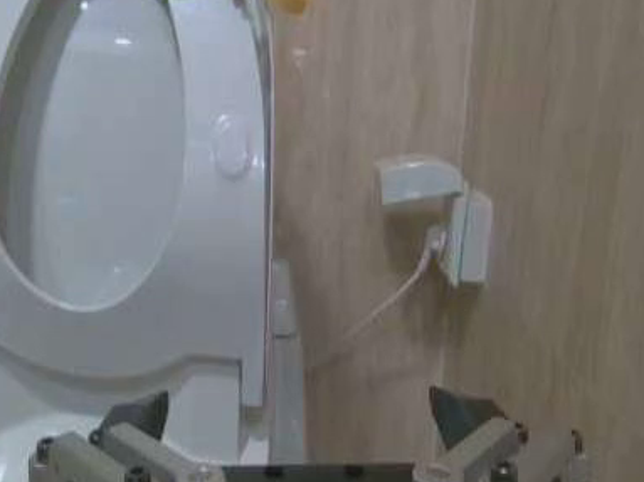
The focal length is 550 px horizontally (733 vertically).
Operator: I want to know how far the spot at pixel (x=641, y=355) is from the camera. Reply in plain English.
Robot: Close to 0.485 m.
Operator: Give the depth of the spot at pixel (x=478, y=316) relative to the camera. Reply in plain English.
Robot: I'd say 0.855 m.
Operator: How far does the spot at pixel (x=591, y=393) sit from the spot at pixel (x=466, y=155)? Reply in plain English.
Robot: roughly 0.399 m
Operator: Is the camera closer to the spot at pixel (x=466, y=155) than to the spot at pixel (x=180, y=209)? True or false?
Robot: False.
Operator: Quick check: how far is the spot at pixel (x=180, y=209) from the spot at pixel (x=564, y=371)? Reply in plain English.
Robot: Around 0.432 m, point to point.
Operator: camera to the spot at pixel (x=515, y=148) distance pls
Reply in plain English.
Robot: Approximately 0.769 m.
